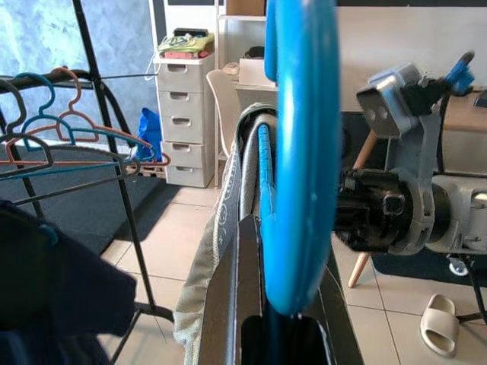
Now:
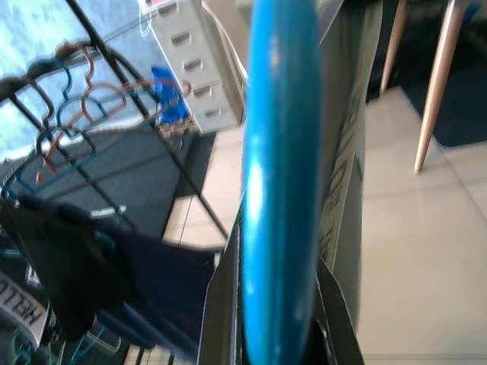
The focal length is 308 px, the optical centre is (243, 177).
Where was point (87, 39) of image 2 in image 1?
[86, 69]
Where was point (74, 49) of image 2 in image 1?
[67, 76]
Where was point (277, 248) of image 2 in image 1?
moved
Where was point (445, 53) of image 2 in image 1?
hidden
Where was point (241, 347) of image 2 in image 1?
on the gripper
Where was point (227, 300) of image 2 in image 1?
on the gripper
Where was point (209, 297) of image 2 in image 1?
on the gripper
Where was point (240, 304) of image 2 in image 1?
on the gripper
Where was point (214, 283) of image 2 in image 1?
on the gripper
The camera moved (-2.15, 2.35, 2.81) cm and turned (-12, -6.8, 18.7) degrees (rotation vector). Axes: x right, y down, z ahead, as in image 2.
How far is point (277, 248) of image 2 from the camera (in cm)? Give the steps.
In image 1: it moved, so can't triangulate
Estimated depth ≈ 6.0 cm
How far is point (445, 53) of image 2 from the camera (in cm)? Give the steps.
In image 1: hidden, so can't triangulate
Estimated depth ≈ 86.6 cm
